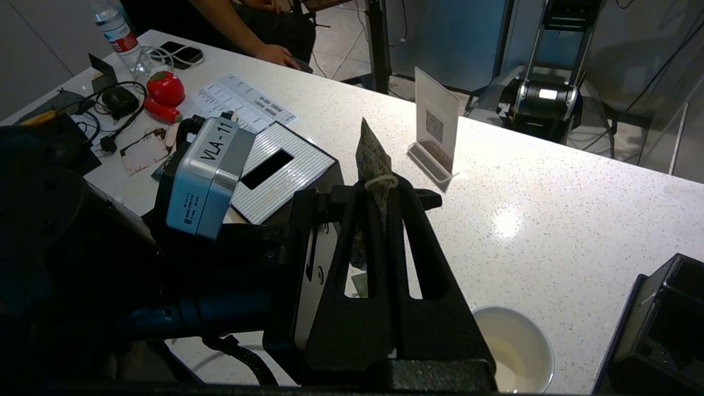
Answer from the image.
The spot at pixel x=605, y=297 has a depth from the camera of 44.2 centimeters.
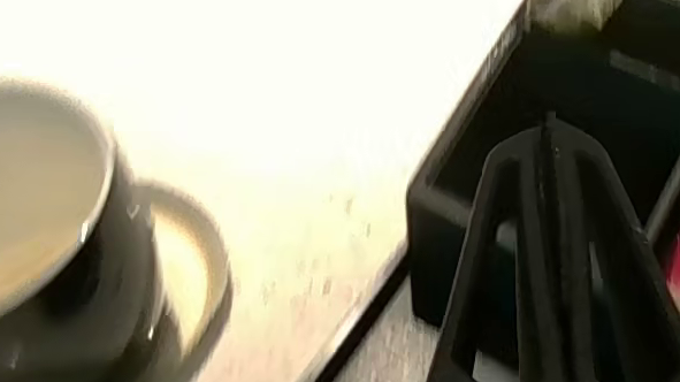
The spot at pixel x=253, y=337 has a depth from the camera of 29.8 centimeters.
